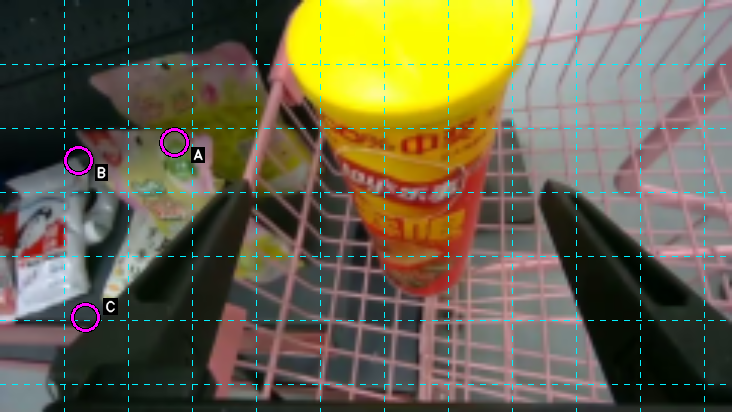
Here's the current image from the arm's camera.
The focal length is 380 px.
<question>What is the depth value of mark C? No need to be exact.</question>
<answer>Mark C sits about 51 centimeters away.</answer>
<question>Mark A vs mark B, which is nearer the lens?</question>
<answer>Mark A, by the look of it.</answer>
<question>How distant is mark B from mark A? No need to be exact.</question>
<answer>They're about 41 centimeters apart.</answer>
